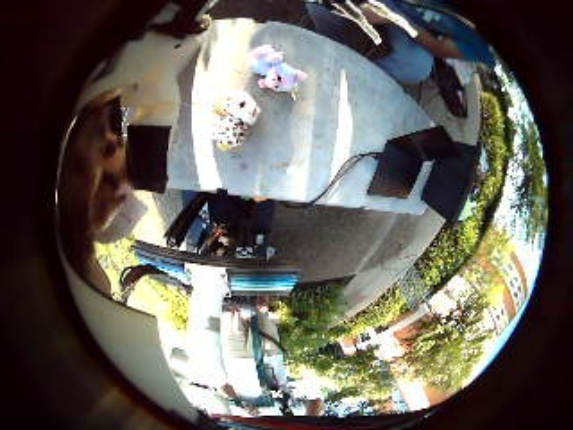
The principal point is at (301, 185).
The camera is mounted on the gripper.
What's the depth to the point at (296, 178)? 457mm
Judging from the image, how far is the point at (292, 294) from the point at (357, 167)? 1986mm
The point at (301, 244) — depth? 1346mm
How far off is the point at (271, 94) from whoever took this picture? 311mm
Farther one, the point at (384, 298) or the point at (316, 181)? the point at (384, 298)
Does the camera see the point at (292, 294) from a shorter distance than the point at (357, 167)? Write 1 for yes and 0 for no. 0
